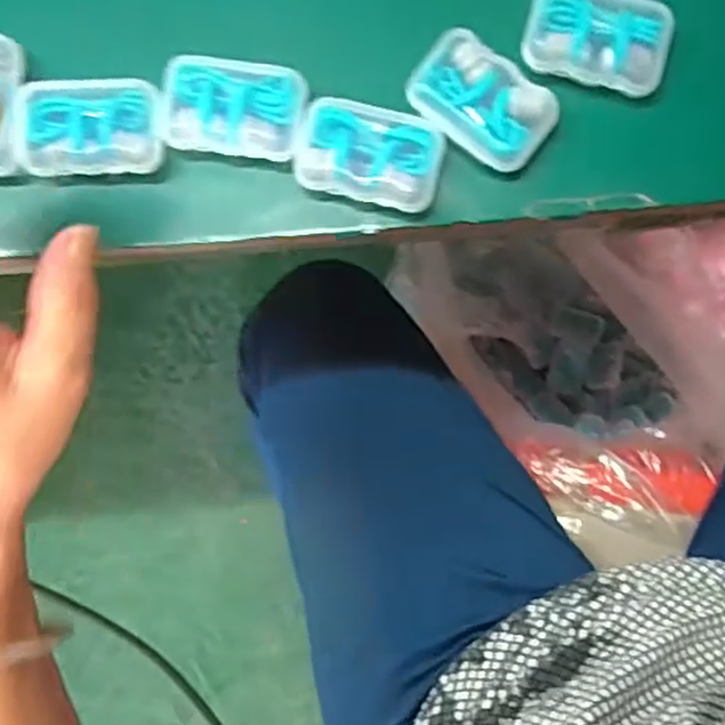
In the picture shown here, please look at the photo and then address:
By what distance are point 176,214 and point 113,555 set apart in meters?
0.825

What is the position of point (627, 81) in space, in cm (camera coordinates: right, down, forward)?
(10.7, -11.3, 30.2)

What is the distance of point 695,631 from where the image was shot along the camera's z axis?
34.2cm

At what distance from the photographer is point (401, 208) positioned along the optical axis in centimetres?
30.1

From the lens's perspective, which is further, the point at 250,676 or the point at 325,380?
the point at 250,676

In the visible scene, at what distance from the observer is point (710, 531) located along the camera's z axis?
0.502m

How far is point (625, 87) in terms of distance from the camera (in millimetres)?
303

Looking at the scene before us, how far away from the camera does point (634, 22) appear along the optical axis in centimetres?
29.8

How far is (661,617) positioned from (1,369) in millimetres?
310

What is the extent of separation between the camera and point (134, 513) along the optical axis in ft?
3.437

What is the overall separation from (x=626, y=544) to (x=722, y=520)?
7.3 centimetres

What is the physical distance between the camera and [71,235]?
26.4 centimetres

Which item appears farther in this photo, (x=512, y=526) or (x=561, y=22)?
(x=512, y=526)

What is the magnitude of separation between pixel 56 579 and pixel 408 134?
0.884m

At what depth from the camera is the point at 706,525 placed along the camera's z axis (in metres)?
0.508

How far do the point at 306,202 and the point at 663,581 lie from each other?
0.263m

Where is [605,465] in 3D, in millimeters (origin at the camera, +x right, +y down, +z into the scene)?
(179, 75, 532)

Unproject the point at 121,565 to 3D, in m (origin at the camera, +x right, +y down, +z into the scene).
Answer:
(-0.328, 0.279, 1.026)

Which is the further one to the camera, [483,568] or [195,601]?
[195,601]

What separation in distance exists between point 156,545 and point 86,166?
829mm

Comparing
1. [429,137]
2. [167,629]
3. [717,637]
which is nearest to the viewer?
[429,137]

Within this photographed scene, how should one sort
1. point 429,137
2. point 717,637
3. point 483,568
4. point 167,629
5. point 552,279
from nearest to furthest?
point 429,137 → point 717,637 → point 483,568 → point 552,279 → point 167,629

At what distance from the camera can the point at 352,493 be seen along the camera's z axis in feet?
1.620
